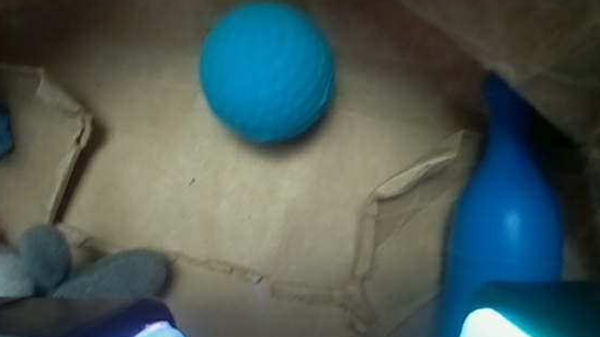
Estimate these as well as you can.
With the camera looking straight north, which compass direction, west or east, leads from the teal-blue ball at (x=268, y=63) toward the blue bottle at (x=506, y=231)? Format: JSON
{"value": "east"}
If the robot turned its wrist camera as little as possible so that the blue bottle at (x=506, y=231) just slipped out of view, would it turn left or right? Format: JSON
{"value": "left"}
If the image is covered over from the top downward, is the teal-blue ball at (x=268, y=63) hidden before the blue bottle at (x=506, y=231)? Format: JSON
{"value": "yes"}
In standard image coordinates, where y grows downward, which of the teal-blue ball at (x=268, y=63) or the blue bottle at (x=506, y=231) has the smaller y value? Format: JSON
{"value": "the teal-blue ball"}
